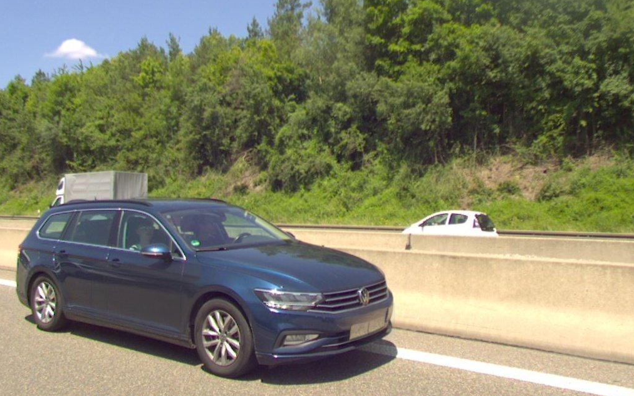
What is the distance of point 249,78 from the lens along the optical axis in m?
46.5

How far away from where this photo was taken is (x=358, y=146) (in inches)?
1605

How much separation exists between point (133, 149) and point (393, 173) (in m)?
28.3

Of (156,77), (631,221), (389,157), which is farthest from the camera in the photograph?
(156,77)

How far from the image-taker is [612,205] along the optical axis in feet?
97.6

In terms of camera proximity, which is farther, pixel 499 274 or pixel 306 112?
pixel 306 112

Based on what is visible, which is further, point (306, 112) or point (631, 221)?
point (306, 112)

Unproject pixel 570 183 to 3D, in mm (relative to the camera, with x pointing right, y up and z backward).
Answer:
(12955, 725, -33237)

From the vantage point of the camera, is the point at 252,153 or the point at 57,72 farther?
the point at 57,72

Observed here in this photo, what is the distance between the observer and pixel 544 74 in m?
37.8

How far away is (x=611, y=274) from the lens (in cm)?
583

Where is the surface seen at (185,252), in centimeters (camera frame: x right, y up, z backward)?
(-117, -47, -547)

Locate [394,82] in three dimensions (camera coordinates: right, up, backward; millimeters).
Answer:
(5150, 7610, -42690)

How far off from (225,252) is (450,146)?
37.2 metres

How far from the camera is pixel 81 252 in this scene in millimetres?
6207

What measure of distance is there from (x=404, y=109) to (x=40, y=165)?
47483 mm

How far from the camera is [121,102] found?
2416 inches

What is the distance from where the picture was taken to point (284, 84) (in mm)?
46475

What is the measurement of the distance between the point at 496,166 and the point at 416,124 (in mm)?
5216

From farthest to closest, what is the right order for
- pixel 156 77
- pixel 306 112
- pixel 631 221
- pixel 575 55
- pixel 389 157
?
pixel 156 77, pixel 306 112, pixel 389 157, pixel 575 55, pixel 631 221

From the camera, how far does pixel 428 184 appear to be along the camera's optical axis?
36.6 m

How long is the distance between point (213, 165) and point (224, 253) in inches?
1855

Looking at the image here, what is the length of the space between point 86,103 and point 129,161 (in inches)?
605
